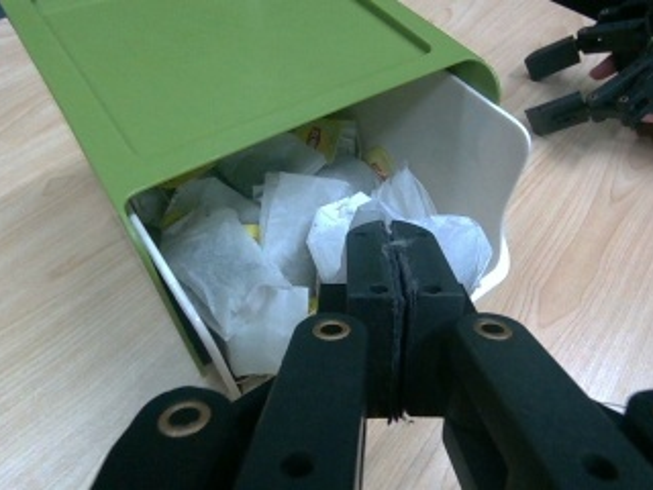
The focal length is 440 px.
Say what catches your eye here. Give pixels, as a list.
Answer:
- crumpled white sachet [347, 217]

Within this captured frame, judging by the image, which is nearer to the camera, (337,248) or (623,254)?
(337,248)

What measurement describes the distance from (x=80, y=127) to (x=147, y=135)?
0.02 m

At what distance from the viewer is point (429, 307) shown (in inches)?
3.18

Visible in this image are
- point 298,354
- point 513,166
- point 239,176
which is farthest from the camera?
point 239,176

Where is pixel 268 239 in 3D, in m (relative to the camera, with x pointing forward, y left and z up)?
(0.196, 0.025, 0.002)

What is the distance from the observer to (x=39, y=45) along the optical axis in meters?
0.15

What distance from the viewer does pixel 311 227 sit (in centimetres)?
19.5

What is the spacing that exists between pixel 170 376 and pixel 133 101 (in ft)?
0.45

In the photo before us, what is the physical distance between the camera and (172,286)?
11.6cm

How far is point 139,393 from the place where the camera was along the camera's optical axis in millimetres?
216

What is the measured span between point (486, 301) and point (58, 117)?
0.31 metres

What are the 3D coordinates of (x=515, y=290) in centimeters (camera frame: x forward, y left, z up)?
(26.0, -11.3, -2.7)

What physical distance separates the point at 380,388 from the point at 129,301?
0.20 meters

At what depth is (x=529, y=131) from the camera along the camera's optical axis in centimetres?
34.3

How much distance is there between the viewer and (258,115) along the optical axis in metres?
0.14

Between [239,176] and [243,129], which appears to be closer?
[243,129]

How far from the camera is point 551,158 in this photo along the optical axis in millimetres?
328
